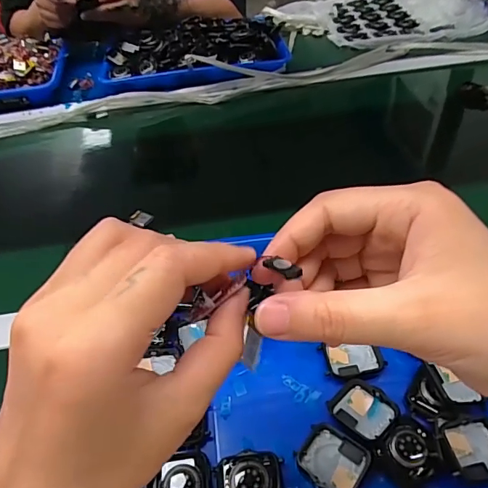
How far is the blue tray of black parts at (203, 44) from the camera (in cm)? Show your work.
Edges: (84, 71), (281, 37)
True span ≈ 35.6 cm
Span in pixels = √((281 - 84)² + (71 - 37)²) = 200 px
Focal length ≈ 440 px
Depth = focal length · true span / span in pixels = 440 · 35.6 / 200 = 78.3 cm
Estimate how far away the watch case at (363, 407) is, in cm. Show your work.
Edges: (340, 389), (386, 431)
True span ≈ 4.4 cm
Span in pixels = √((386 - 340)² + (431 - 389)²) = 62 px
Depth = focal length · true span / span in pixels = 440 · 4.4 / 62 = 31.2 cm
